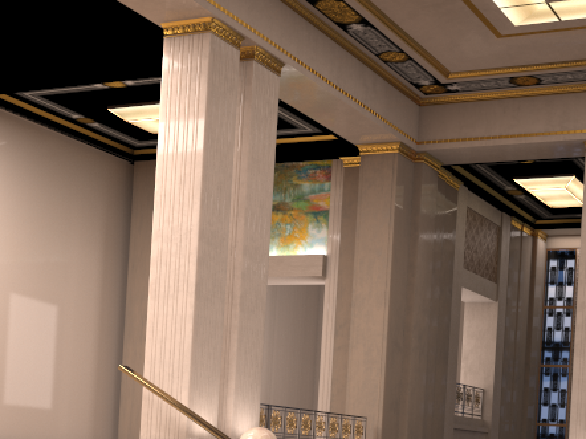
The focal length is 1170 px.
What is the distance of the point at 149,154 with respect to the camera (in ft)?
73.9

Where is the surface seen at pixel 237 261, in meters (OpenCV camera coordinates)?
(-0.72, 0.56, 15.63)

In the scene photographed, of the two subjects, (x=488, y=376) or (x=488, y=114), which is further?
(x=488, y=376)

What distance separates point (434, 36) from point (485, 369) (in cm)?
870

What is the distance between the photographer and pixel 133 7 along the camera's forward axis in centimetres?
1510

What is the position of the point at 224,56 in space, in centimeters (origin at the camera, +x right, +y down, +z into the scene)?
(-85, -201, 1550)

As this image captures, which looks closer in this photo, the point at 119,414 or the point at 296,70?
the point at 296,70

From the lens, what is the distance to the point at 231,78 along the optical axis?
15617 millimetres

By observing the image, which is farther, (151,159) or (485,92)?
(151,159)

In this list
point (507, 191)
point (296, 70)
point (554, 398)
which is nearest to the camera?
point (296, 70)

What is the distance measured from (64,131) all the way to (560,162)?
8.73 m

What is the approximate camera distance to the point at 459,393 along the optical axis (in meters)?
23.0

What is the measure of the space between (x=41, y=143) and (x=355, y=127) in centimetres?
550

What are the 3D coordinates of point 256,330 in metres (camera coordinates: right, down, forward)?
(-0.50, 1.49, 15.84)

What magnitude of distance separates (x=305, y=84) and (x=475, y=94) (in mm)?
3935

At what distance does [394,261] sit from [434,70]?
10.3 ft

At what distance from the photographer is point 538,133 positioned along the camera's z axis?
19.5 meters

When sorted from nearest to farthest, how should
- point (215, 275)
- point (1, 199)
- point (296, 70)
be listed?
point (215, 275) → point (296, 70) → point (1, 199)

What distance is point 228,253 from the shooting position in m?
15.7

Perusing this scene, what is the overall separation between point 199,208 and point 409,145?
252 inches

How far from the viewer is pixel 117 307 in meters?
22.4

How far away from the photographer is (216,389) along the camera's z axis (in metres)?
14.9

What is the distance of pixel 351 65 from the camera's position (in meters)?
18.4
